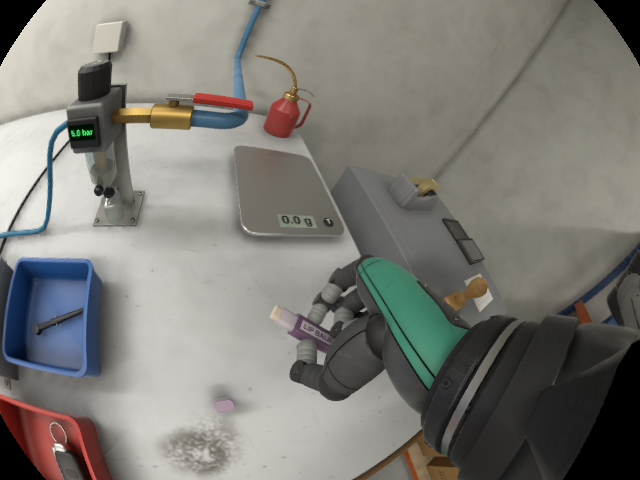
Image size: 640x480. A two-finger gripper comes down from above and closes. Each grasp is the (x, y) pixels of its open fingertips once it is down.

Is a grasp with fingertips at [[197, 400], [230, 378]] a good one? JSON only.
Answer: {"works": false, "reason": "slips"}

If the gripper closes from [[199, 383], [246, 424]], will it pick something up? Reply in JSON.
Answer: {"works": true}

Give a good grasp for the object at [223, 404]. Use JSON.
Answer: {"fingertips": [[218, 387], [229, 420]]}

